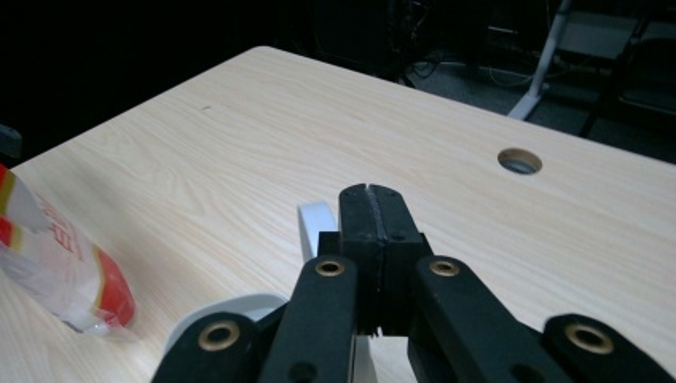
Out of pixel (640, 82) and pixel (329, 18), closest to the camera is pixel (640, 82).
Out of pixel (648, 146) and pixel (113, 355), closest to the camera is pixel (113, 355).
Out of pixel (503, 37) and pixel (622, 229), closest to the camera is pixel (622, 229).
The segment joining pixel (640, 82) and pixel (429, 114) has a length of 1.126 m.
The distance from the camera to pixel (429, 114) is 0.494 m.
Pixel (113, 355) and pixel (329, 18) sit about 1.536 m from each other.
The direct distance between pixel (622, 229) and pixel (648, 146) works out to 1.383 m.
